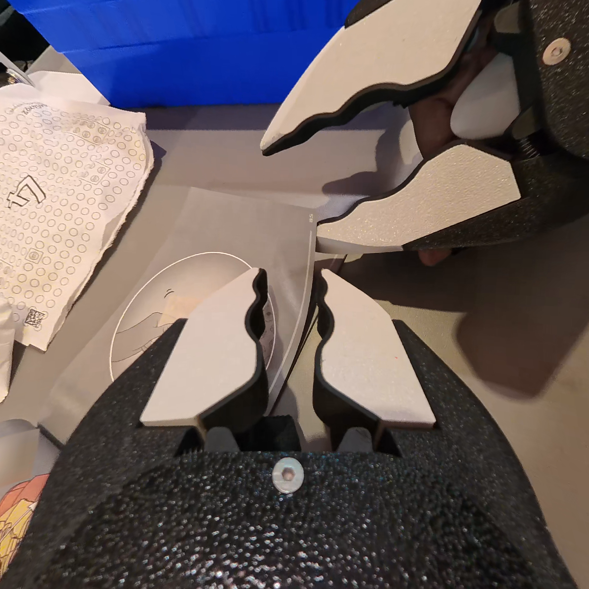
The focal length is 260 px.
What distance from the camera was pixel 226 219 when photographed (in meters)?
0.193

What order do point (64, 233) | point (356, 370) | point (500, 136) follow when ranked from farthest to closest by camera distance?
point (64, 233)
point (500, 136)
point (356, 370)

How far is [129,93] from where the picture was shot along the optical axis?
24.3cm

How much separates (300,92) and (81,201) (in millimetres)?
184

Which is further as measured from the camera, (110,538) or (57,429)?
(57,429)

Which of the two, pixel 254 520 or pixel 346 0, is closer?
pixel 254 520

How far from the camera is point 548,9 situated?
0.241 feet

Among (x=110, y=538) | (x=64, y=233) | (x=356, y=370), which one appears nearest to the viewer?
(x=110, y=538)

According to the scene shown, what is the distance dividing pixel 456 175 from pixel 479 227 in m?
0.021

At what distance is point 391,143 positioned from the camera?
0.190 metres

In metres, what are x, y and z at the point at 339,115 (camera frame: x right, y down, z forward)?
(0.018, -0.072, 0.107)

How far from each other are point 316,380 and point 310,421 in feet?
0.259

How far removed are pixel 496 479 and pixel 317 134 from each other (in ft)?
0.735

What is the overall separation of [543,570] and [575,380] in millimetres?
124

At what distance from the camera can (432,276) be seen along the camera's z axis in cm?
15.3

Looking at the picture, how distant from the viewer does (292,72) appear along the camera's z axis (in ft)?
0.645

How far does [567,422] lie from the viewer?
0.120 metres

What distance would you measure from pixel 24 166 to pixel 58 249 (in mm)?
87

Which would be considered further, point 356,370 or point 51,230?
point 51,230

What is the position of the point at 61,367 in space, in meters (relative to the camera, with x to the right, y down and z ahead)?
(-0.157, 0.049, 0.176)

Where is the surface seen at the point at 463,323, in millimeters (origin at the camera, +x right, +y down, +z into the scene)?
(91, 16, 142)

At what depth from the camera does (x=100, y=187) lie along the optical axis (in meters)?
0.201

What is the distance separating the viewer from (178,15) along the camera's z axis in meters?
0.173
